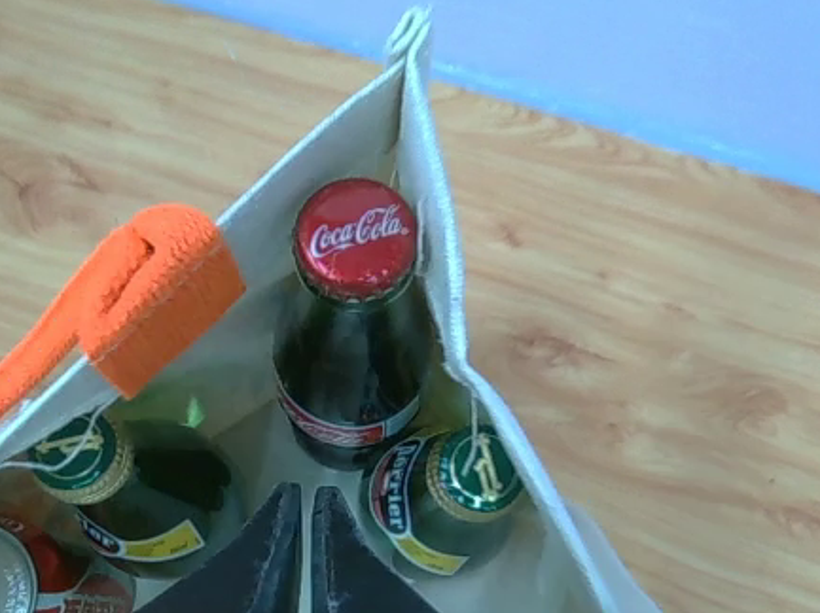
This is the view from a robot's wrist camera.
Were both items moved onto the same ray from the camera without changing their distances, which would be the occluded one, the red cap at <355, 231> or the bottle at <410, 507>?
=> The bottle.
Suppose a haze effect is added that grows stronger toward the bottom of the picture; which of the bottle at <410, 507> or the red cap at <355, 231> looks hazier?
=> The bottle.
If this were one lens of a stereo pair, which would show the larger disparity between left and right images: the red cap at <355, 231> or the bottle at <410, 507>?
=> The red cap.
